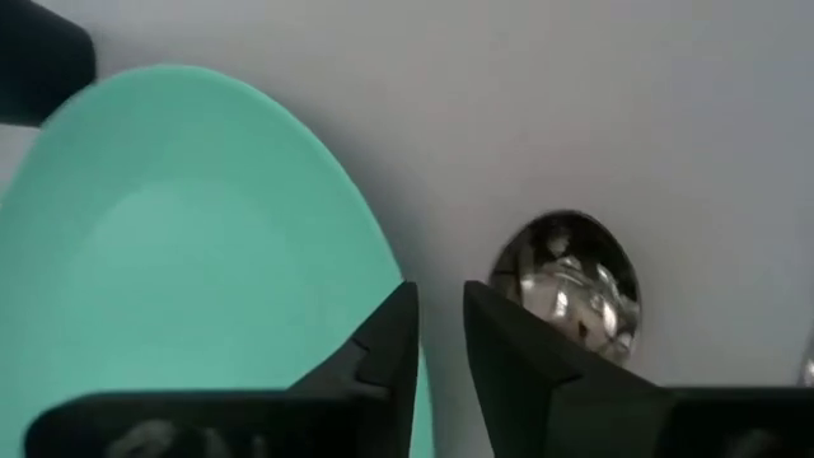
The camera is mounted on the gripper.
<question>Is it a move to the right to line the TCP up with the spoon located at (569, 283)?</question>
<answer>Yes.</answer>
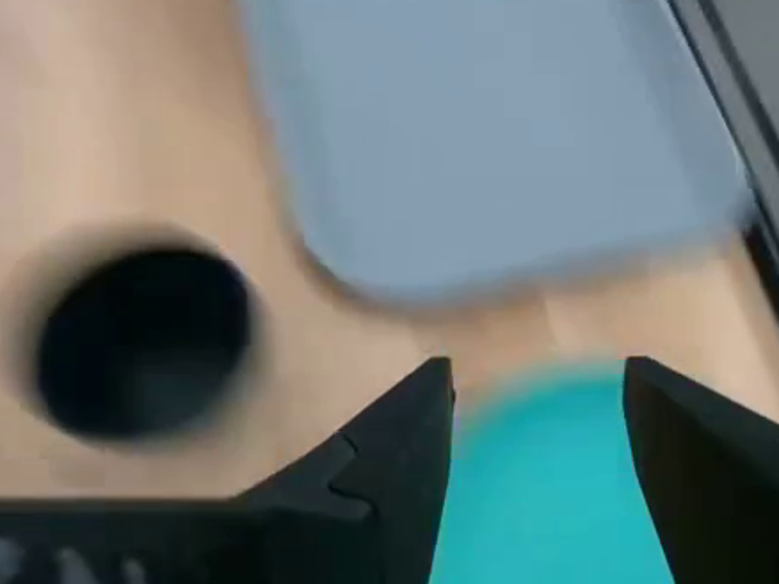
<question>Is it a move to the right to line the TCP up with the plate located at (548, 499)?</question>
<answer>Yes.</answer>
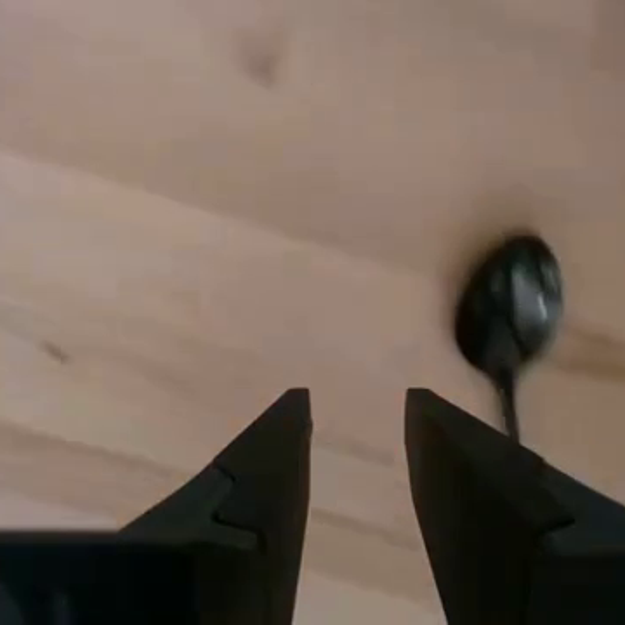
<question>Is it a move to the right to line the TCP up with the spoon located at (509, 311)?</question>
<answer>Yes.</answer>
